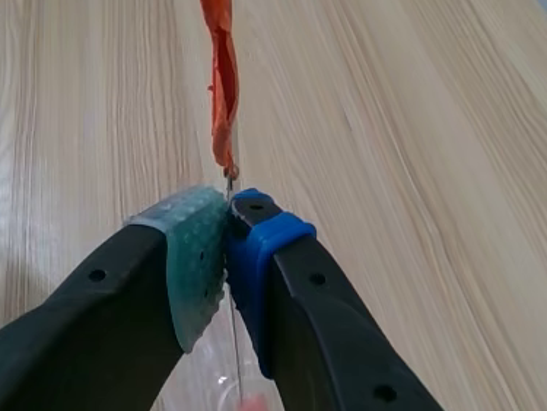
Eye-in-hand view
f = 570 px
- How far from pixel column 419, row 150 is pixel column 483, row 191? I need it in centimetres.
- Approx. 6.8 cm.
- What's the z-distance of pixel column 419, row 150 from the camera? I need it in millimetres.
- Approx. 519 mm.
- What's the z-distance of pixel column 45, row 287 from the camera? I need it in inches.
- Approx. 17.9 in.
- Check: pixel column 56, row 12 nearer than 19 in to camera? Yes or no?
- No.
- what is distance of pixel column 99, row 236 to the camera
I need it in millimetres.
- Approx. 480 mm.
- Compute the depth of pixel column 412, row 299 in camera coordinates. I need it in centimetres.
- Approx. 43.7 cm.
